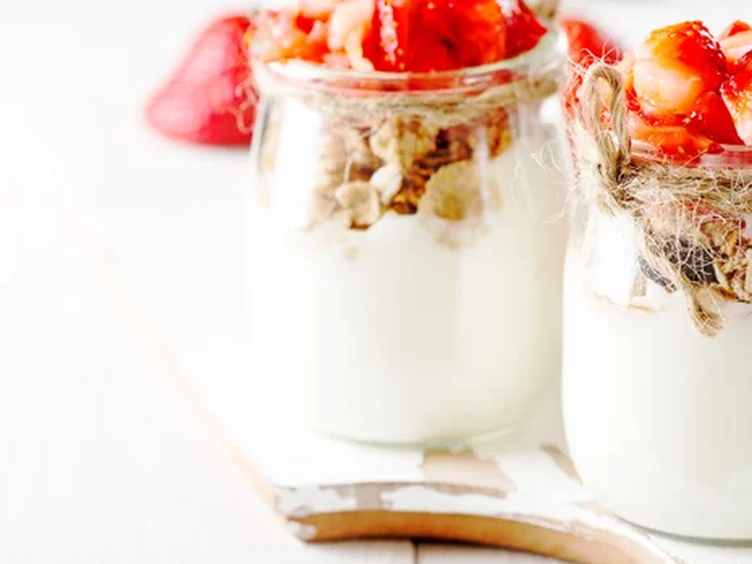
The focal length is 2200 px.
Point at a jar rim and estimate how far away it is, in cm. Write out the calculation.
Position in the image: (430, 79)
Edge pixels: (253, 63), (563, 60)
Size in the image = √((563 - 253)² + (63 - 60)²) = 310 px
Actual size ≈ 6.3 cm
Depth = focal length · actual size / size in the image = 2200 · 6.3 / 310 = 44.7 cm
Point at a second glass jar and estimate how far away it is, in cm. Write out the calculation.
Position in the image: (406, 248)
Edge pixels: (384, 441), (429, 76)
Size in the image = √((429 - 384)² + (441 - 76)²) = 368 px
Actual size ≈ 7.7 cm
Depth = focal length · actual size / size in the image = 2200 · 7.7 / 368 = 46.0 cm
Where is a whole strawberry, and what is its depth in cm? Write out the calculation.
Position in the image: (209, 89)
Edge pixels: (186, 141), (241, 15)
Size in the image = √((241 - 186)² + (141 - 15)²) = 137 px
Actual size ≈ 4.0 cm
Depth = focal length · actual size / size in the image = 2200 · 4.0 / 137 = 64.2 cm
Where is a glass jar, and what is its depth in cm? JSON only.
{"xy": [744, 336], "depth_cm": 40.5}
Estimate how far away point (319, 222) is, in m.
0.454
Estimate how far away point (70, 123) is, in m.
0.652
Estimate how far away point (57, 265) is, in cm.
59.6
